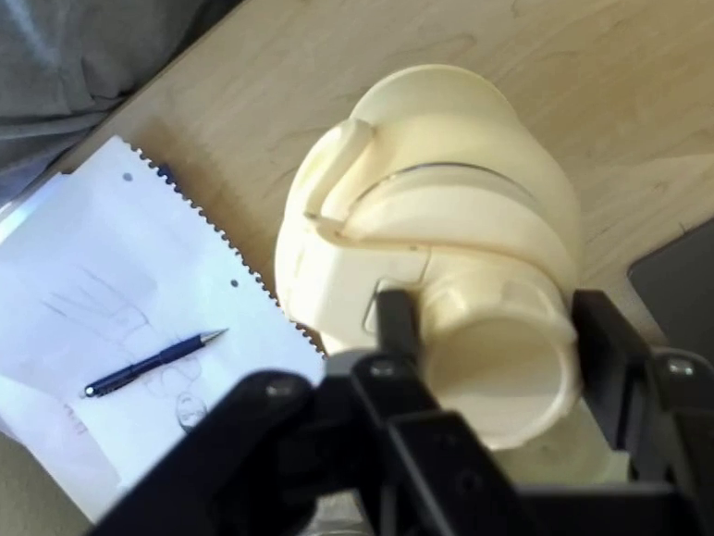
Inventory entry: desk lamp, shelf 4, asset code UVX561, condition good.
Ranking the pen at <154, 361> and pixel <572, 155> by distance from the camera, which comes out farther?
pen at <154, 361>
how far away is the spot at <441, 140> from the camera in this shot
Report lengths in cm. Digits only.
18.2
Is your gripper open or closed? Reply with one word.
Open
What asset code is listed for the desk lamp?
The desk lamp's asset code is UVX561.
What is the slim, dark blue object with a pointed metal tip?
A pen
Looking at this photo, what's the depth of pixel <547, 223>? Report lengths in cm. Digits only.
17.1
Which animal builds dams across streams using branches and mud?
Beavers build dams across streams using branches and mud.
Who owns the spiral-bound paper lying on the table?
I can't tell from the photo who owns it.
